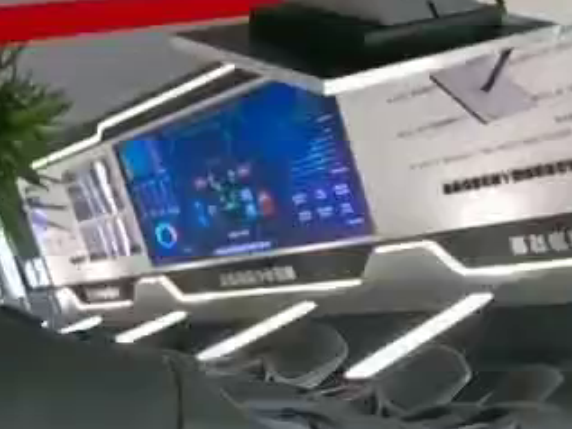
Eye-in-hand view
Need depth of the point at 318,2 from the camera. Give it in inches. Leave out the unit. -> 42.0
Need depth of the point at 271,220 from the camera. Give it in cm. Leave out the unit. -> 672.0
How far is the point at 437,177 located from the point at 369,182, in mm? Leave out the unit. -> 636
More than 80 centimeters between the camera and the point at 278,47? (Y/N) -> Y
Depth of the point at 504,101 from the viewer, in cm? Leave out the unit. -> 219.8
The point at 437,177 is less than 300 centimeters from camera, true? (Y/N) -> N
